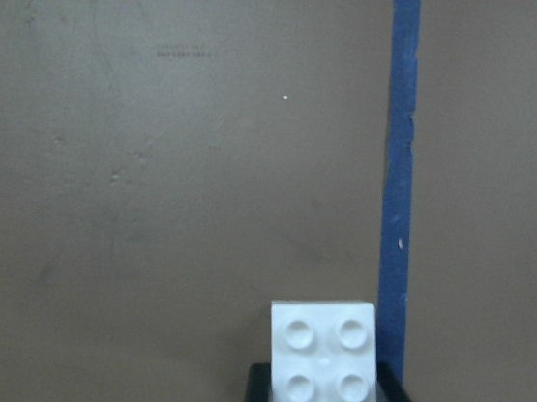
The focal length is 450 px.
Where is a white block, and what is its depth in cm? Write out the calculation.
Pixel: (322, 365)
Edges: (272, 356), (374, 356)
Apparent size = 374 - 272 = 102 px
True size ≈ 3.2 cm
Depth = focal length * true size / apparent size = 450 * 3.2 / 102 = 14.1 cm
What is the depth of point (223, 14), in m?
0.17
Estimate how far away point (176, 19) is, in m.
0.17
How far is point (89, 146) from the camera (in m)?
0.17
